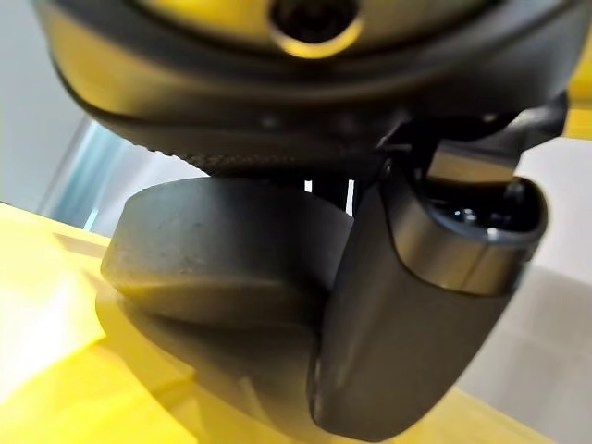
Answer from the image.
Operator: How far does point (38, 403) lie from the point of view of this shot? Roughly is fine.
Robot: Approx. 7 cm.
Operator: Tell me: point (331, 215) or point (414, 307), which is nearer the camera?
Robot: Point (414, 307).
Operator: Between point (414, 307) and point (38, 403), what's the distance? Roughly is fine.
Robot: Approx. 10 cm.
